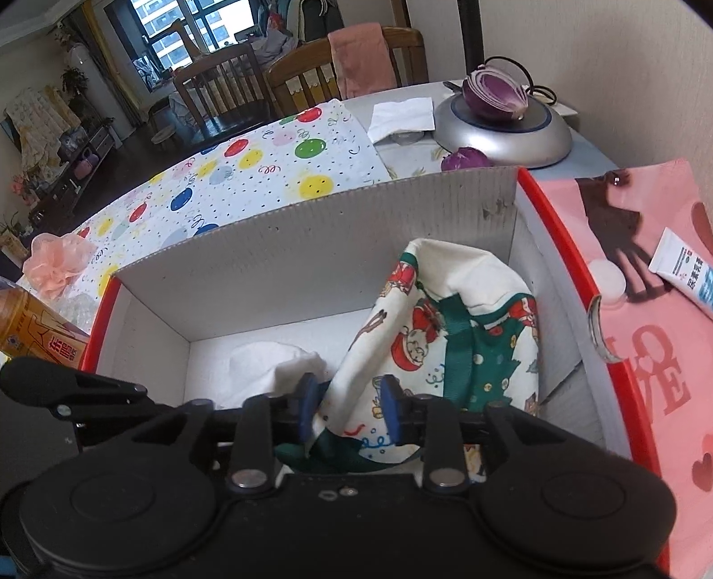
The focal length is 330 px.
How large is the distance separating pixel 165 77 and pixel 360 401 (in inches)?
173.09

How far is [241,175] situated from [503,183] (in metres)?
0.36

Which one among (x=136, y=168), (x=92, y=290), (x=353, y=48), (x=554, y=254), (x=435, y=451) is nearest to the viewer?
(x=435, y=451)

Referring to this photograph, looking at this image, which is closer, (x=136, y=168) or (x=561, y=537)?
(x=561, y=537)

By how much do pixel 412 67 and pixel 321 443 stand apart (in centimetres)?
100.4

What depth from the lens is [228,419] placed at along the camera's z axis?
0.267 ft

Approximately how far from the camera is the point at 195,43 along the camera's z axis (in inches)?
125.31

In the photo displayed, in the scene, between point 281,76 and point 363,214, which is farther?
point 281,76

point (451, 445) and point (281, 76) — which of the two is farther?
point (281, 76)

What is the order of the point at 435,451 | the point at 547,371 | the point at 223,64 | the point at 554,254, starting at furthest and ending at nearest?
the point at 223,64 > the point at 547,371 > the point at 554,254 > the point at 435,451

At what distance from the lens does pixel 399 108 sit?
16.97 inches

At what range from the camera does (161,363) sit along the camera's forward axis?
23.0 cm

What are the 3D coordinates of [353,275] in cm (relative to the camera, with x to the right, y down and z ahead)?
(-0.2, -0.9, 22.3)

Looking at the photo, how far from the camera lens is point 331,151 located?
1.316ft

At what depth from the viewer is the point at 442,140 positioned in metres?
0.35

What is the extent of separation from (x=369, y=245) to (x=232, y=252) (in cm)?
8.5

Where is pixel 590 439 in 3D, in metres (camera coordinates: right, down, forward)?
(0.104, 0.064, 0.110)

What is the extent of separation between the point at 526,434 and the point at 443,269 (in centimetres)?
13.8

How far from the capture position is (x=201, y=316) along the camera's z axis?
24.4 cm

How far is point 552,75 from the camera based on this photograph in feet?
1.24

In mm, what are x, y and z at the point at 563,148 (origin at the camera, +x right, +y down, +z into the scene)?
(236, -163, 304)

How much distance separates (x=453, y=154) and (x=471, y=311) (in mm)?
193

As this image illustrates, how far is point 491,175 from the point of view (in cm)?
16.5
